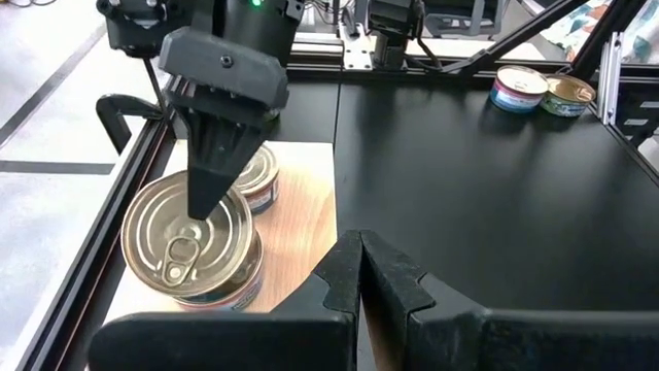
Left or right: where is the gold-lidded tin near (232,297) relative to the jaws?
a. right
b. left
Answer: b
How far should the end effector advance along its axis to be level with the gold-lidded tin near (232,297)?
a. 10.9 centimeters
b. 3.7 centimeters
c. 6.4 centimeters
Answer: a
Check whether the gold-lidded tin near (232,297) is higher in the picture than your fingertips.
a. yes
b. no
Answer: b
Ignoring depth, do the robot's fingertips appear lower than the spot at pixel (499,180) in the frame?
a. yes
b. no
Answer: a
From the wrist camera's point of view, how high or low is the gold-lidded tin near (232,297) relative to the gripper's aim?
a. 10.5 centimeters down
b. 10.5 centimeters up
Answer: a
